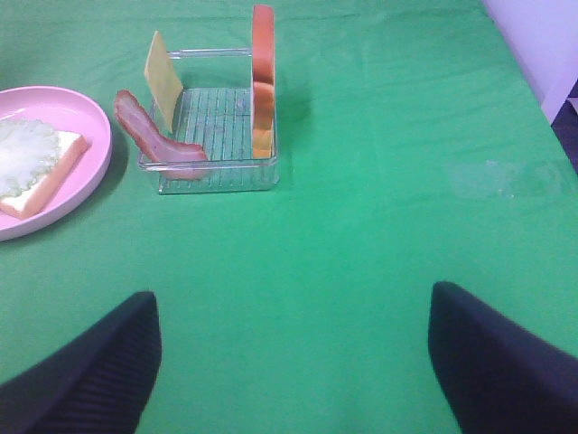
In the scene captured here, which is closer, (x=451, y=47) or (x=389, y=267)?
(x=389, y=267)

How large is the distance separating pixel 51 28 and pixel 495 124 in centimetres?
61.0

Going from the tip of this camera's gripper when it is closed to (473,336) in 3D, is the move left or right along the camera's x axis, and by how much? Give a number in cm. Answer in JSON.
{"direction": "right", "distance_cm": 3.9}

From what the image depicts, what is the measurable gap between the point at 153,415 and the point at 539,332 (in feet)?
0.99

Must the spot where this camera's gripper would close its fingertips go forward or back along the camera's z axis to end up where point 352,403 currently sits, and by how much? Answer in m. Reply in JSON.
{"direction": "forward", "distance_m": 0.208}

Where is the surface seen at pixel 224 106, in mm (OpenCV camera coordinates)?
(-78, -114, 544)

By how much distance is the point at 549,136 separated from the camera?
50.6 cm

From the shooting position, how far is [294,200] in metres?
0.45

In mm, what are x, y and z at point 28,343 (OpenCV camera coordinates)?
(-205, 112, 360)

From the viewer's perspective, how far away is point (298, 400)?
0.33 meters

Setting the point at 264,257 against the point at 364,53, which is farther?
the point at 364,53

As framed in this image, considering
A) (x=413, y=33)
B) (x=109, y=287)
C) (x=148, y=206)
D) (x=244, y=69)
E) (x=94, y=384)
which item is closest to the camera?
(x=94, y=384)

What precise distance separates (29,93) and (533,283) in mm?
556

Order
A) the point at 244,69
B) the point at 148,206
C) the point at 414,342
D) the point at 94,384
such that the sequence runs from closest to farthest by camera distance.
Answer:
the point at 94,384 → the point at 414,342 → the point at 148,206 → the point at 244,69

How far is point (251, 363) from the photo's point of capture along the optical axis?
348mm

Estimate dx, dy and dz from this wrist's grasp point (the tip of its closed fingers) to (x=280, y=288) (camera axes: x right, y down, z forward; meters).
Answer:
(-0.008, 0.044, 0.267)

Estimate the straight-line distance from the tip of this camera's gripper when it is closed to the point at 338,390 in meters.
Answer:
0.24

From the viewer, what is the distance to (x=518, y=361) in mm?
80

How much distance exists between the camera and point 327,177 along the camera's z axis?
46.9 cm

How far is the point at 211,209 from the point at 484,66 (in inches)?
15.92

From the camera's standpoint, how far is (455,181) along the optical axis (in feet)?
1.52

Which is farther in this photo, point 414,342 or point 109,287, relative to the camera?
point 109,287

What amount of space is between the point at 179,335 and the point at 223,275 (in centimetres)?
6.2

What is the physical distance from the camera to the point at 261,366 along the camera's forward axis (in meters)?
0.35

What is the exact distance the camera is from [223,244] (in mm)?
417

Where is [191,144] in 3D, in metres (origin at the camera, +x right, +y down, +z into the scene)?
(-0.101, -0.058, 0.465)

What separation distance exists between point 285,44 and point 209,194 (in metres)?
0.28
